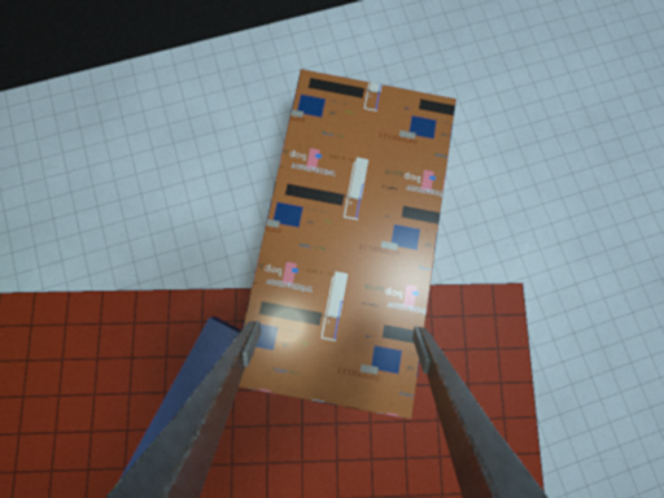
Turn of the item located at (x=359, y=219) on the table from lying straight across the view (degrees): 79
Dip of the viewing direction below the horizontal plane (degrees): 82
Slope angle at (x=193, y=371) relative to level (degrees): 0
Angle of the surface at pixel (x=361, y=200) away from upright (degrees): 90
